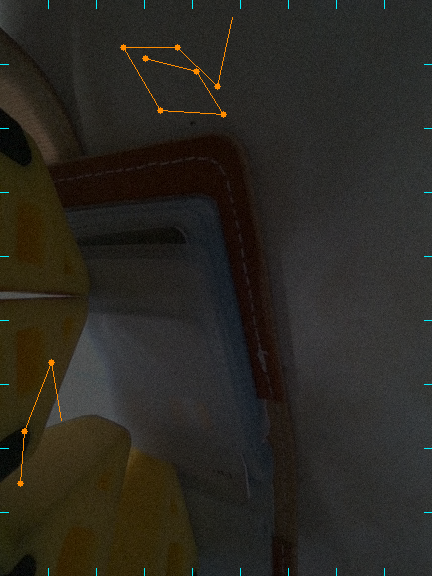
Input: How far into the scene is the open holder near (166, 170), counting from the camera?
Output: Looks like 7.3 cm.
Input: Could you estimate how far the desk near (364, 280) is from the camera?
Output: The camera is 6.8 cm from the desk near (364, 280).
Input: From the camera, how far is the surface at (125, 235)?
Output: Close to 8.2 cm.
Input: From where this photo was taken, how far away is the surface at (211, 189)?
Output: I'd estimate 7.1 cm.
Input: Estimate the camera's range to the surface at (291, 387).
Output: 8.8 cm from the camera.
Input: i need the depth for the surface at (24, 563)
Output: Around 6.1 cm.
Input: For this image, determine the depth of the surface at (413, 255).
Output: Its depth is about 6.2 cm.
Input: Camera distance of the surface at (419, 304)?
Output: It's roughly 6.5 cm from the lens.
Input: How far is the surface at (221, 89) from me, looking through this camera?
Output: It's 6.6 cm away.
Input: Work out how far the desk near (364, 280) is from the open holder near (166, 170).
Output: The distance is about 4.1 cm.
